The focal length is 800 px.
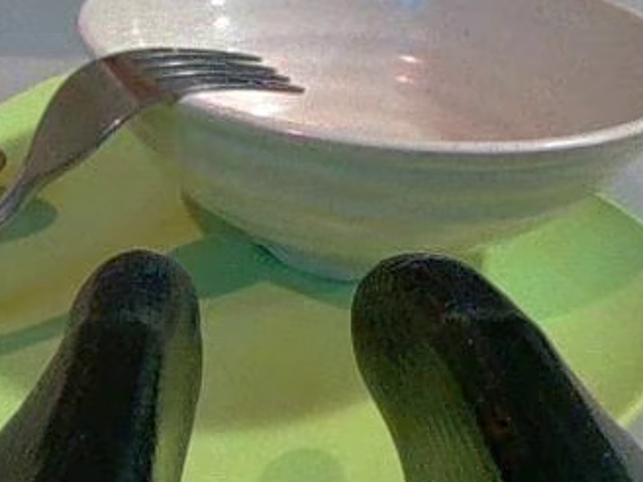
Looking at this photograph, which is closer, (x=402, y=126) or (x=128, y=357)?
(x=128, y=357)

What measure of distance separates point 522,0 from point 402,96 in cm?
4.7

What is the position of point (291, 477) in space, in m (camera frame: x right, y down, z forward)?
(-0.007, 0.048, 0.161)

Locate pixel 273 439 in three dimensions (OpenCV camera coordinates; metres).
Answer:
(-0.011, 0.043, 0.171)

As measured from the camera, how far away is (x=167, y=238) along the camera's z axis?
0.758 feet

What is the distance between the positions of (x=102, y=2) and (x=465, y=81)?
0.114 m

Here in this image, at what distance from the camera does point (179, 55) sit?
0.184 m

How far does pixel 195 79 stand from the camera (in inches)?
6.93

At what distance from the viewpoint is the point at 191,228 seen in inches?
9.31

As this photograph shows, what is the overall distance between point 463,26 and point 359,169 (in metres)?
0.127

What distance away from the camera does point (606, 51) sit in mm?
230

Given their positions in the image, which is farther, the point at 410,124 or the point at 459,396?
the point at 410,124

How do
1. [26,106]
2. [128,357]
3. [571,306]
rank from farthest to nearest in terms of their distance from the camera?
[26,106]
[571,306]
[128,357]

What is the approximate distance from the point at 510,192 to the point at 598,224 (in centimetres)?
8.9

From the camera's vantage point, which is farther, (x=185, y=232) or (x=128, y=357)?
(x=185, y=232)

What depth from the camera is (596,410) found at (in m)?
0.074

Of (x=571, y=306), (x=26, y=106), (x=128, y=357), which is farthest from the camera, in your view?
(x=26, y=106)

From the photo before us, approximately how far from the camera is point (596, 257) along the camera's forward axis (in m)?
0.232

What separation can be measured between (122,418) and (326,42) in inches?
8.66

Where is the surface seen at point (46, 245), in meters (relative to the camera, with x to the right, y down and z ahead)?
(-0.080, 0.001, 0.223)

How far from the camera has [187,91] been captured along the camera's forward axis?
169 millimetres

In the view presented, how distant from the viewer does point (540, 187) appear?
0.169 meters

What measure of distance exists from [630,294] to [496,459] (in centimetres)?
16.2
